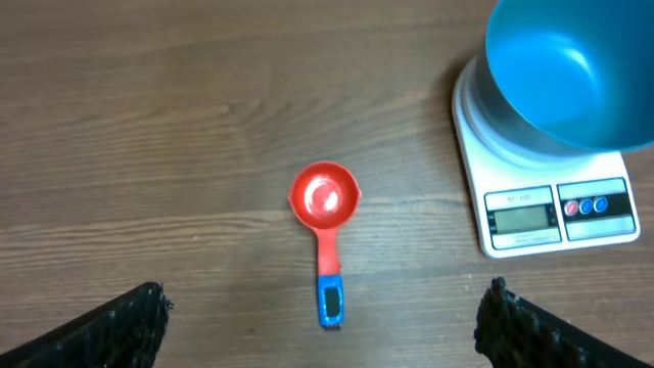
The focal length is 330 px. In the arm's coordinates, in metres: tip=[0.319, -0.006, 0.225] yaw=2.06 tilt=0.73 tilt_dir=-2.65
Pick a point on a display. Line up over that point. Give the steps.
Display: pixel (521, 219)
Spot straight below the gripper: (326, 285)
Error right in the picture ≈ 0.186 m
Error up in the picture ≈ 0.062 m
Picture right, in the arm's axes = (cos(yaw), sin(yaw)) = (cos(2.06), sin(2.06)) = (-0.470, 0.883)
Picture up, in the arm's axes = (-sin(yaw), cos(yaw)) = (-0.883, -0.470)
Move = error right * picture right + error up * picture up = 0.186 * (-0.470, 0.883) + 0.062 * (-0.883, -0.470) = (-0.142, 0.135) m
Goal = tip + move = (0.319, -0.006) + (-0.142, 0.135) = (0.177, 0.129) m
Distance to move = sqrt((-0.142)^2 + 0.135^2) = 0.196 m
Already lined up (within 0.02 m)? 0.196 >= 0.02, so no
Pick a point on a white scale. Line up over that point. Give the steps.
White scale: pixel (553, 202)
Spot straight below the gripper: (326, 285)
Error right in the picture ≈ 0.219 m
Error up in the picture ≈ 0.079 m
Picture right, in the arm's axes = (cos(yaw), sin(yaw)) = (cos(2.06), sin(2.06)) = (-0.470, 0.883)
Picture up, in the arm's axes = (-sin(yaw), cos(yaw)) = (-0.883, -0.470)
Move = error right * picture right + error up * picture up = 0.219 * (-0.470, 0.883) + 0.079 * (-0.883, -0.470) = (-0.173, 0.156) m
Goal = tip + move = (0.319, -0.006) + (-0.173, 0.156) = (0.146, 0.150) m
Distance to move = sqrt((-0.173)^2 + 0.156^2) = 0.233 m
Already lined up (within 0.02 m)? 0.233 >= 0.02, so no
